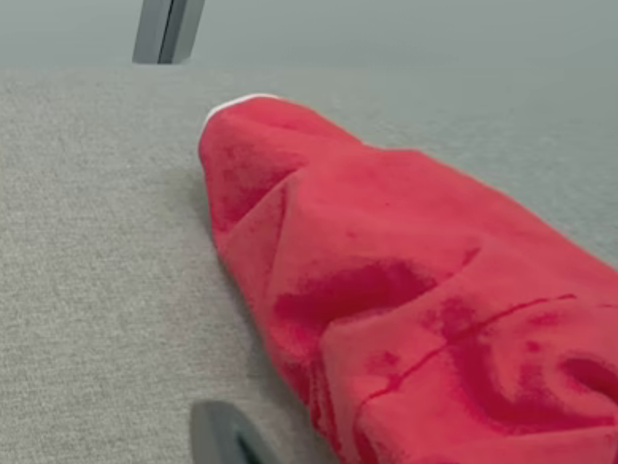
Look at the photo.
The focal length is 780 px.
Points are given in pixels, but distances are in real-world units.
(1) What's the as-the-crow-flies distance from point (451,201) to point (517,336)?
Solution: Around 3.2 inches.
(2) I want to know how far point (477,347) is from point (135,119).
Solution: Somewhere around 9.7 inches.
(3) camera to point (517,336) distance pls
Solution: About 8.3 inches.
